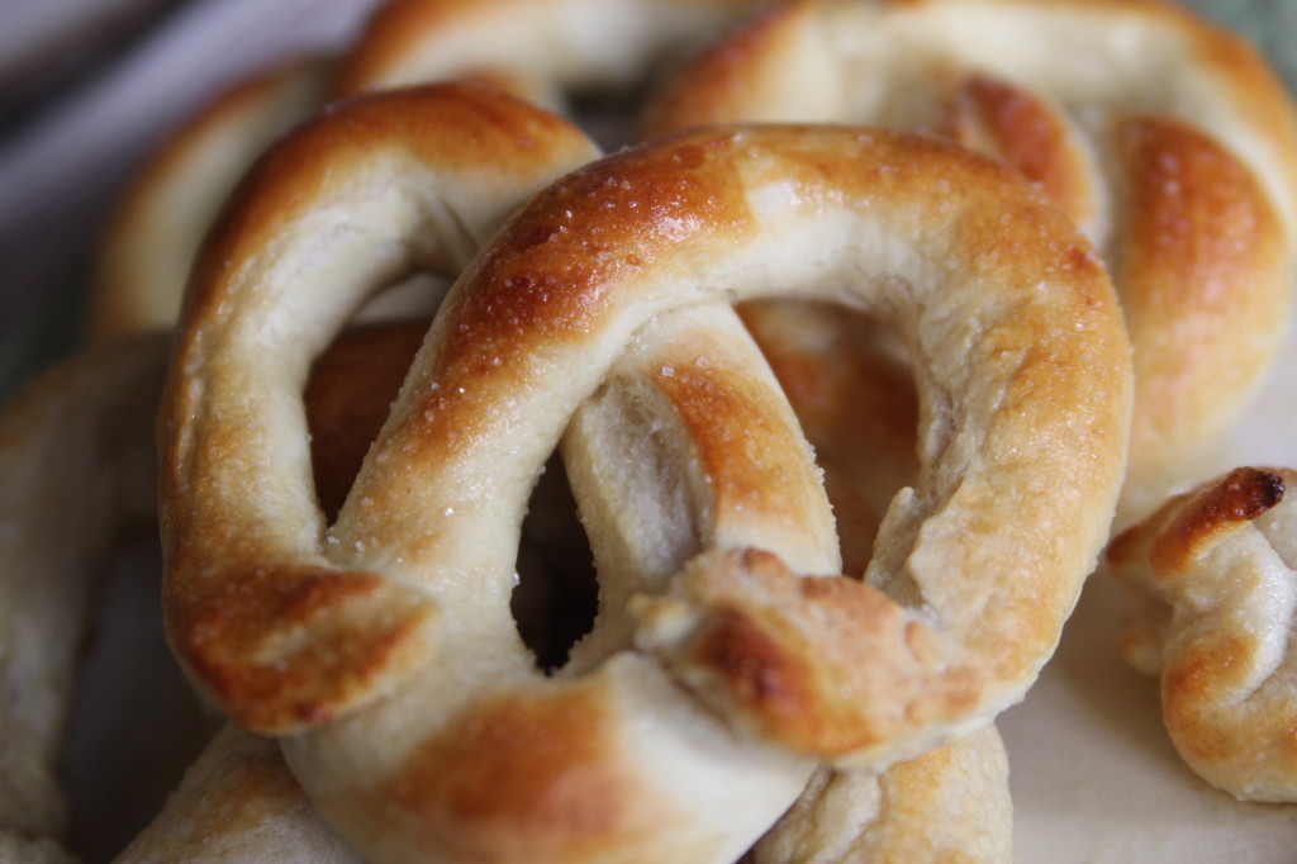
narrower than 0.2 meters, the pretzel knot at (655,528)?
=> yep
depth from camera for the pretzel knot at (655,528)
=> about 0.181 meters
What's the biggest dimension of the golden brown pretzel at (521,395)?
=> about 0.102 meters
